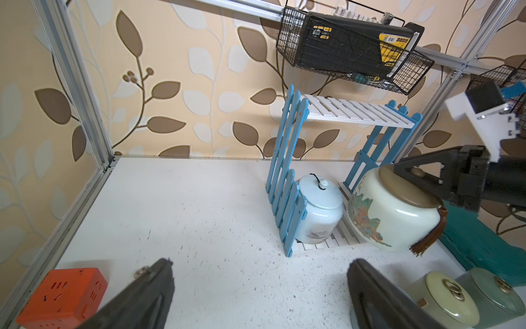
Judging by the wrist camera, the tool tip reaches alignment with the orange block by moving down.
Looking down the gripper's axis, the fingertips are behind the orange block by 78 mm.
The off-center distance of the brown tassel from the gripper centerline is 281 mm to the right.
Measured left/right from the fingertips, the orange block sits 263 mm to the left.
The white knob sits 319 mm from the gripper's fingertips.
